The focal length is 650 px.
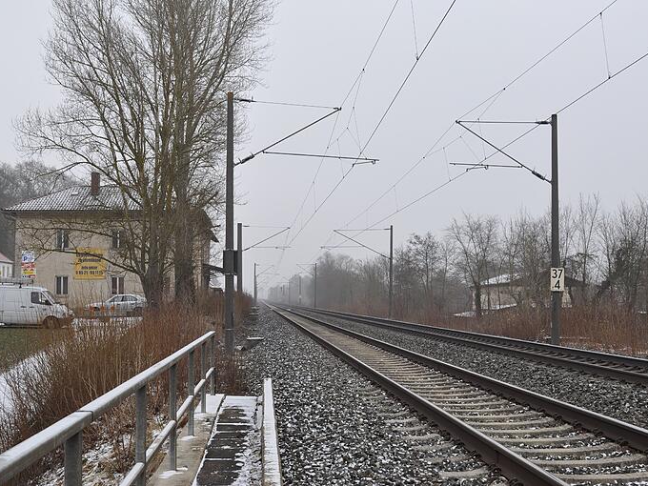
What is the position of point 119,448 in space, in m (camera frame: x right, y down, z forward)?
(-1.89, 1.90, 5.99)

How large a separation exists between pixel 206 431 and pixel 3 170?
78800 millimetres

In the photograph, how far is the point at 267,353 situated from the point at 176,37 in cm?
1371

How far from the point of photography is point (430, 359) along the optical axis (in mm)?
15176

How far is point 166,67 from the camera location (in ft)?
82.8

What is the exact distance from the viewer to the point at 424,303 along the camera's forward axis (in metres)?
61.1

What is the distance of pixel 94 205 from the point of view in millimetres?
26793

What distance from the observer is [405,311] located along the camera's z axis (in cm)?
5228

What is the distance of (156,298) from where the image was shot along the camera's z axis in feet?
54.5

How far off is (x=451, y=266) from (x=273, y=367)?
55.1 m

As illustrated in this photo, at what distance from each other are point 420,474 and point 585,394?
19.5 ft

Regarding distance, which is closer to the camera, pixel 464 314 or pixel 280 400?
pixel 280 400

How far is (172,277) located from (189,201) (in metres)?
14.3

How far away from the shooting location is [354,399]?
418 inches

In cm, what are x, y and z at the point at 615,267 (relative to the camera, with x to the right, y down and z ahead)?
(1687, 141, 3739)

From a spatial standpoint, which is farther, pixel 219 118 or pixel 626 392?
pixel 219 118

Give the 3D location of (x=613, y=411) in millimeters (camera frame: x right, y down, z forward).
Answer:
(4260, 2478, 9504)

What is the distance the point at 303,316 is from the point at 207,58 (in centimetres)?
2586

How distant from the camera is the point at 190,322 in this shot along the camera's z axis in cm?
1284

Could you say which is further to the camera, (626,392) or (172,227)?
(172,227)

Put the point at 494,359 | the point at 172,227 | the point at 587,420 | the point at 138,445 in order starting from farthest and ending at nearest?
the point at 172,227
the point at 494,359
the point at 587,420
the point at 138,445

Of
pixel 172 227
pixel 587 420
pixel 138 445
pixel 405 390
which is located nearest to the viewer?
pixel 138 445

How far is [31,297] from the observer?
3037 centimetres
